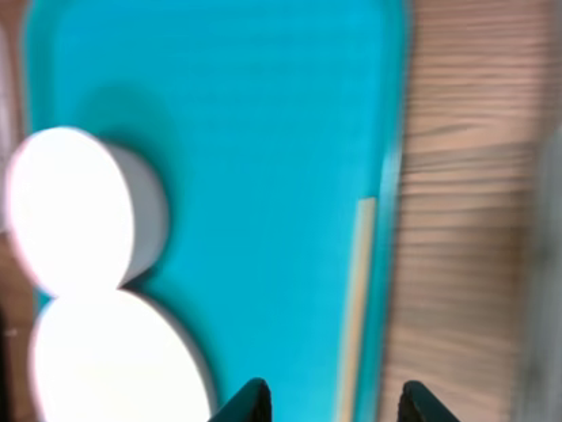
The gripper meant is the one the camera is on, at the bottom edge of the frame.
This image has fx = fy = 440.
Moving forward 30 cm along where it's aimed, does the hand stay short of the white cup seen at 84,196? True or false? False.
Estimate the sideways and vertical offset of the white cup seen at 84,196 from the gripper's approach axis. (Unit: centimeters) Left: 17.6 cm and down: 2.7 cm.
